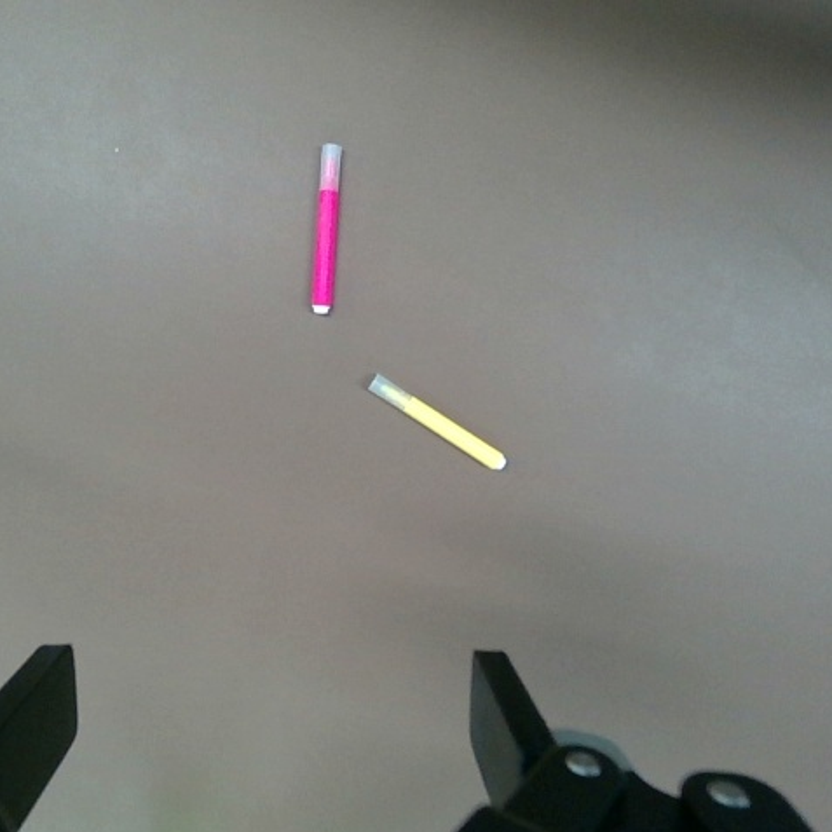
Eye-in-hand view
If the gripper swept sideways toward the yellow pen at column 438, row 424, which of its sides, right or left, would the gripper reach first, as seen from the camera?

Left

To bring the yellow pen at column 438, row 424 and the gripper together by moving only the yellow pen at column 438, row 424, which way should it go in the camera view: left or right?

Left

